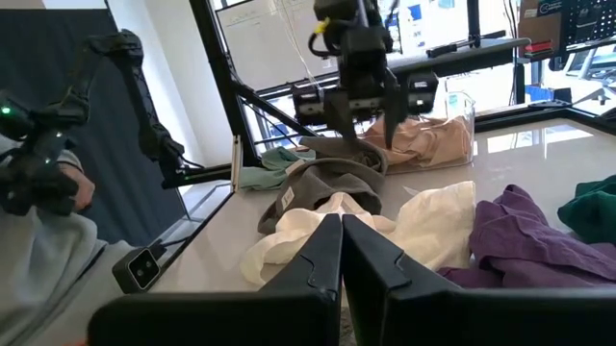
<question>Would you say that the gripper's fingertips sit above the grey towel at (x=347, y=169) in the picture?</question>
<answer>no</answer>
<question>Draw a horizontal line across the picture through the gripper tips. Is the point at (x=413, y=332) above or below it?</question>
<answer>below</answer>
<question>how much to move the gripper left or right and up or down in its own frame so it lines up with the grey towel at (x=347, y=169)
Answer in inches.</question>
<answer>right: 1.6 inches and down: 4.2 inches</answer>
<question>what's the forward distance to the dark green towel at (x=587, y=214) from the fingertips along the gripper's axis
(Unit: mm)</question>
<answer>approx. 172 millimetres</answer>
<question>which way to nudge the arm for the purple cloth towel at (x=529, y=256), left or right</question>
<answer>right</answer>
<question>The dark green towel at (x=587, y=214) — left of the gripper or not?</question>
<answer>no</answer>
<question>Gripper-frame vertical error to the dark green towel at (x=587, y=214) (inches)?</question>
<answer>down: 3.4 inches</answer>
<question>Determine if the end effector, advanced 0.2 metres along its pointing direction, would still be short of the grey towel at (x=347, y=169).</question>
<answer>yes</answer>
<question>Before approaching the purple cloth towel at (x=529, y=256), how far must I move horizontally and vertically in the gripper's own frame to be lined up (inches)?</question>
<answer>right: 6.0 inches and down: 3.3 inches</answer>
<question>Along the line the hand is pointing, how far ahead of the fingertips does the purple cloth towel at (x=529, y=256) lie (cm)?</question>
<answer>approx. 10.4 centimetres</answer>
